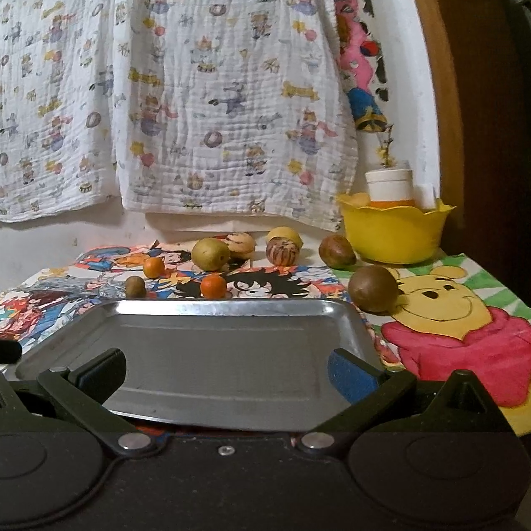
If a point cloud filter discards everything nearer than a cutoff distance, which of the striped round fruit at [282, 252] or the Winnie-the-Pooh drawing could survive while the other is cut? the striped round fruit
To make the yellow fruit at [289, 233] bump the Winnie-the-Pooh drawing by a sideways shove, should the shove go rightward or leftward, as the camera sees it? rightward
If you slide a card upward over the picture from the bottom, which of the yellow fruit at [289, 233] or the Winnie-the-Pooh drawing disappears sooner? the Winnie-the-Pooh drawing
A gripper starting at the camera moves straight at a fixed speed. Which of the yellow fruit at [289, 233] or the Winnie-the-Pooh drawing takes more time to reach? the yellow fruit
Suppose the yellow fruit at [289, 233] is dragged straight away from the Winnie-the-Pooh drawing. Which way does it move in the camera's view, left or right? left
With y measured upward from the image's bottom edge, is the y of the yellow fruit at [289, 233] less than the y of the Winnie-the-Pooh drawing? no
